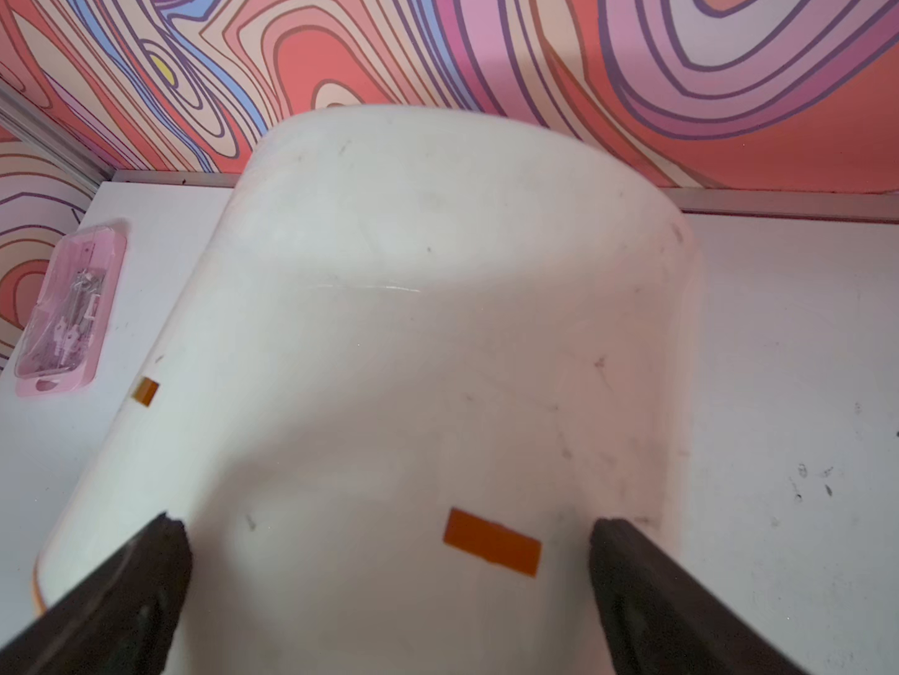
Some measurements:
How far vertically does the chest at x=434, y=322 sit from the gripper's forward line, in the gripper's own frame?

Around 3.3 centimetres up, I think.

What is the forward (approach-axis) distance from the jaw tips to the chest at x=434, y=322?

3.8 centimetres more.

